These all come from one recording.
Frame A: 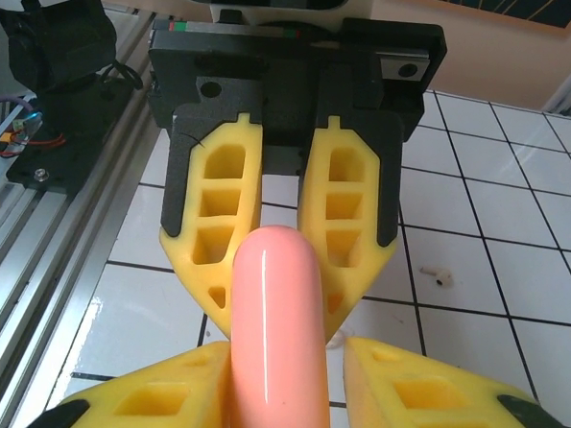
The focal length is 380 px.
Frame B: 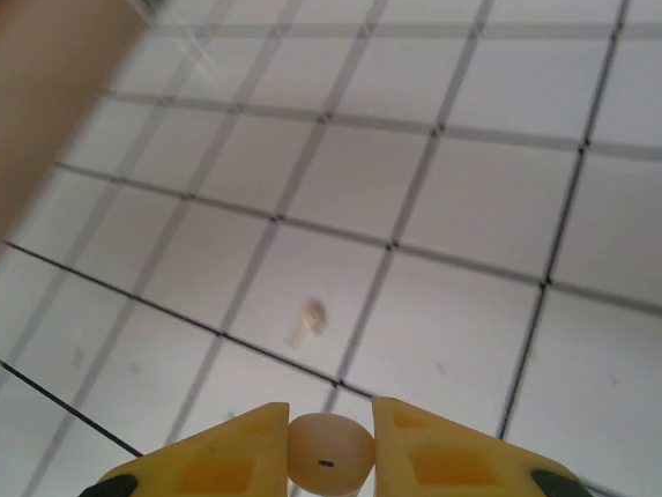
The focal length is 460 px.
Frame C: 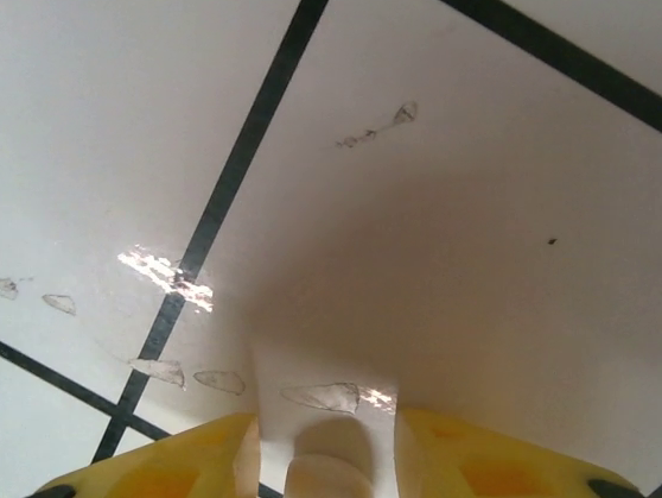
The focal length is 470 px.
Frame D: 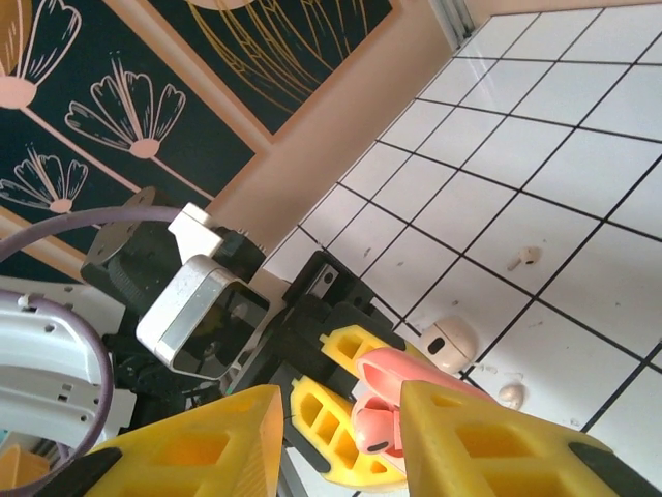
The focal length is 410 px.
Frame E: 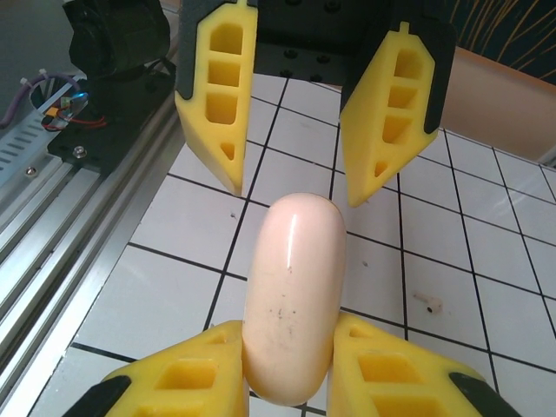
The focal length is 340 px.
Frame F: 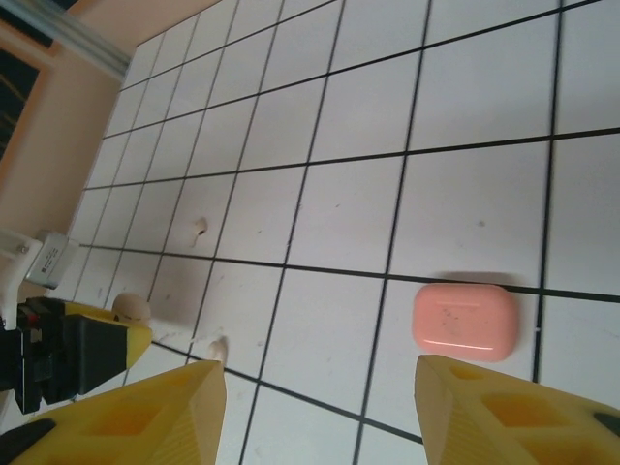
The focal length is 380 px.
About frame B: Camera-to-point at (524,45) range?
around 35.5 cm

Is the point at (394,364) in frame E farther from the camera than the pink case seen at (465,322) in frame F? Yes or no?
no

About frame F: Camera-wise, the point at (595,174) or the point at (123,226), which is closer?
the point at (595,174)

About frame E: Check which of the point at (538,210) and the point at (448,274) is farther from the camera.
the point at (538,210)

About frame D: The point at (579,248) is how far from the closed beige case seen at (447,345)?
around 15.8 cm

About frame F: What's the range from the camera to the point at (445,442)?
around 7.3 cm

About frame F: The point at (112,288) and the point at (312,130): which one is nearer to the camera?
the point at (312,130)

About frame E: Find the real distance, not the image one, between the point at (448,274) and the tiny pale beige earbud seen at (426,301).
around 5.8 cm

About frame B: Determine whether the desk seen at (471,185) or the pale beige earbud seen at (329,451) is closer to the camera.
the pale beige earbud

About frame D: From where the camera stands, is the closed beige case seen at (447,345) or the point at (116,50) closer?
the closed beige case seen at (447,345)

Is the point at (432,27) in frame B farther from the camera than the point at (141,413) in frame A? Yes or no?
yes

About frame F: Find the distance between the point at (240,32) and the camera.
around 51.7 cm

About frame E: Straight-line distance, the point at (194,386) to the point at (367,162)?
around 9.2 cm

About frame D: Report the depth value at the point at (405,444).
around 8.8 cm

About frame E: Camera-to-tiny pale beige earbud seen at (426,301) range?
around 38.8 cm

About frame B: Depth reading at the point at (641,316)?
around 25.1 cm

